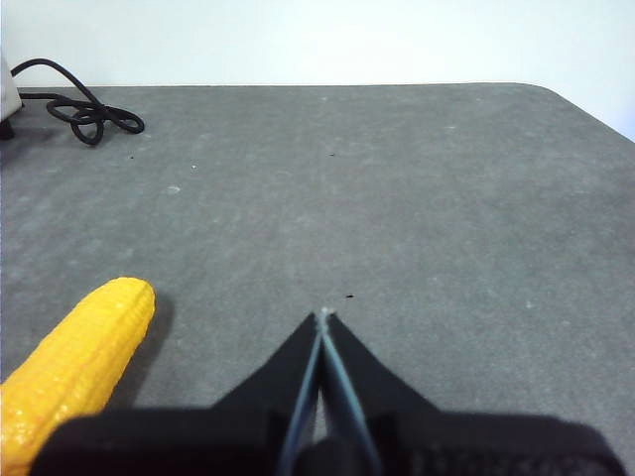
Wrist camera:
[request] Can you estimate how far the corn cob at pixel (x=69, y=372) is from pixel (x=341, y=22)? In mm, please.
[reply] 635 mm
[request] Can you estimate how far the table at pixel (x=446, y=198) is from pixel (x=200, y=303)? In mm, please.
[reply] 252 mm
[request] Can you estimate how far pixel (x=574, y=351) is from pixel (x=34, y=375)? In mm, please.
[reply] 296 mm
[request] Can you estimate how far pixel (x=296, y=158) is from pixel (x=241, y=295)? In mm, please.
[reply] 231 mm
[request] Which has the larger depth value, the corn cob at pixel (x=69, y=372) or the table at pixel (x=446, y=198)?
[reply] the table
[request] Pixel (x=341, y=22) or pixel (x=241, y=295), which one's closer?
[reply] pixel (x=241, y=295)
